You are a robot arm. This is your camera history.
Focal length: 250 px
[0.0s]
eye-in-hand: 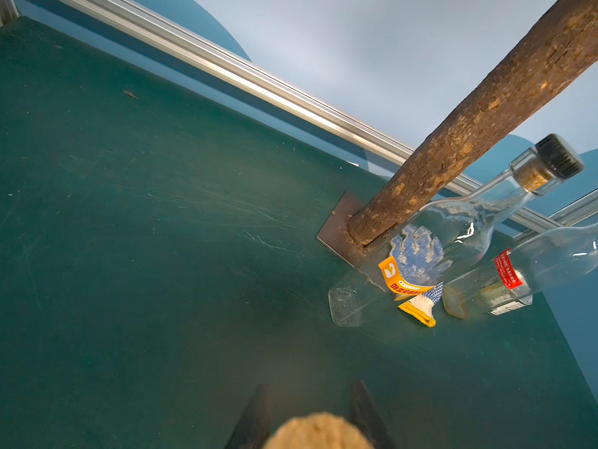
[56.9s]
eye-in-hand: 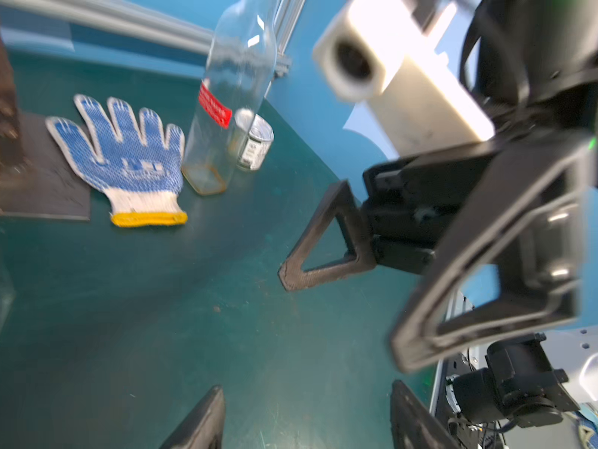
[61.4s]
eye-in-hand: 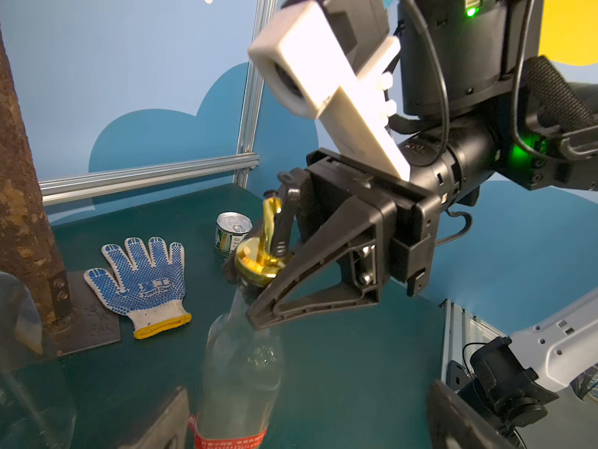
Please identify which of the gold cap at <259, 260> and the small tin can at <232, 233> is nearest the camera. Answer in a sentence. It's the gold cap.
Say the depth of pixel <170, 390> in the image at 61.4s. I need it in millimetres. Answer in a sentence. The camera is 303 mm from pixel <170, 390> in the image at 61.4s.
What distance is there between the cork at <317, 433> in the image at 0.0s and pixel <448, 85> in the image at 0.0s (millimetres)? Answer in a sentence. The distance is about 546 mm.
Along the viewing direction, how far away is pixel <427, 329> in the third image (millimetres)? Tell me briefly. 529 mm from the camera.
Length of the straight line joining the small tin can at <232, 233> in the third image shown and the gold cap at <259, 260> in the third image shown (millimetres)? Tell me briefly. About 391 mm.
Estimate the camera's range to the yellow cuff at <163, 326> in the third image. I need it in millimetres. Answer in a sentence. The yellow cuff at <163, 326> in the third image sits about 355 mm away.
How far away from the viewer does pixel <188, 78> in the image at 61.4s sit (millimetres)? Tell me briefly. About 576 mm.
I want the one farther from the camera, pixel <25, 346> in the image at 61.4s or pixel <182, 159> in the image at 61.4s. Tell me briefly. Probably pixel <182, 159> in the image at 61.4s.
